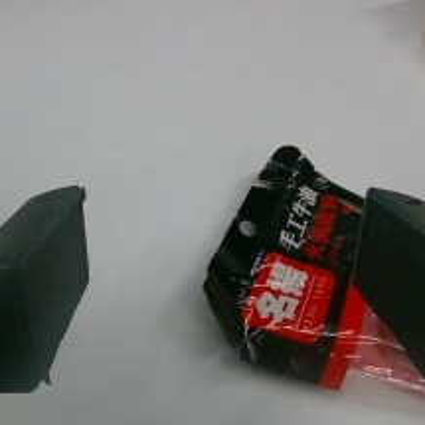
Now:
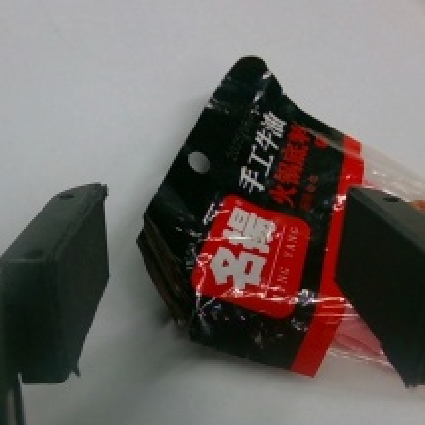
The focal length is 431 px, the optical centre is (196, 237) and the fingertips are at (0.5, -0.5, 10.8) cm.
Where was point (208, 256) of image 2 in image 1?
[255, 298]
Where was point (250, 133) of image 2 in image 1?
[288, 204]
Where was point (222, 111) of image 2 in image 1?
[266, 188]
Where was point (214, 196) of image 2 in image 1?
[259, 253]
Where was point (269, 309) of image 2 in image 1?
[300, 337]
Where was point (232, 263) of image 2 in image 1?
[272, 303]
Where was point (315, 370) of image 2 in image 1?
[339, 386]
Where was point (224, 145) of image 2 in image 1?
[267, 214]
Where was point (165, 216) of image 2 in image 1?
[222, 269]
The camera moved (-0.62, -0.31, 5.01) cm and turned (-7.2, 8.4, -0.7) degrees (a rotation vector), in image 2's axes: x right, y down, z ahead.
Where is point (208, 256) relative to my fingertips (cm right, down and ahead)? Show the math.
In image 1: (255, 298)
Lens distortion: small
Without the rotation = (255, 298) rotated by (7.2, -8.4, 0.7) degrees = (191, 243)
Disparity in x = 191 − 208 = -17 px
Pixels from centre = 191 − 196 = -5 px
Depth = (focal length × move right − pixels from centre × move ahead) / disparity = (431 × (-0.62) − (-5) × 5.01) / (-17) = (-267.22 − (-25.05)) / (-17) = -242.17 / (-17) = 14.2 cm
Right of the camera = (x − centre x) × depth / focal length = (208 − 196) × 14.2 / 431 = 0.4 cm
Down from the camera = (y − centre y) × depth / focal length = (256 − 237) × 14.2 / 431 = 0.6 cm
From the fingertips = (right, down, depth) − fingertips = (0.4, 0.6, 14.2) − (0.5, -0.5, 10.8) = (-0.1, 1.1, 3.4) cm
Would closing now pinch that exact spot? no
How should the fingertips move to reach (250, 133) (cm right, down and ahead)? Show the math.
In image 1: (288, 204)
Lens distortion: small
Without the rotation = (288, 204) rotated by (7.2, -8.4, 0.7) degrees = (225, 151)
Disparity in x = 225 − 250 = -25 px
Pixels from centre = 225 − 196 = 29 px
Depth = (focal length × move right − pixels from centre × move ahead) / disparity = (431 × (-0.62) − 29 × 5.01) / (-25) = (-267.22 − 145.29) / (-25) = -412.51 / (-25) = 16.5 cm
Right of the camera = (x − centre x) × depth / focal length = (250 − 196) × 16.5 / 431 = 2.1 cm
Down from the camera = (y − centre y) × depth / focal length = (133 − 237) × 16.5 / 431 = -4.0 cm
From the fingertips = (right, down, depth) − fingertips = (2.1, -4.0, 16.5) − (0.5, -0.5, 10.8) = (1.6, -3.5, 5.7) cm
Would closing now pinch that exact spot? no
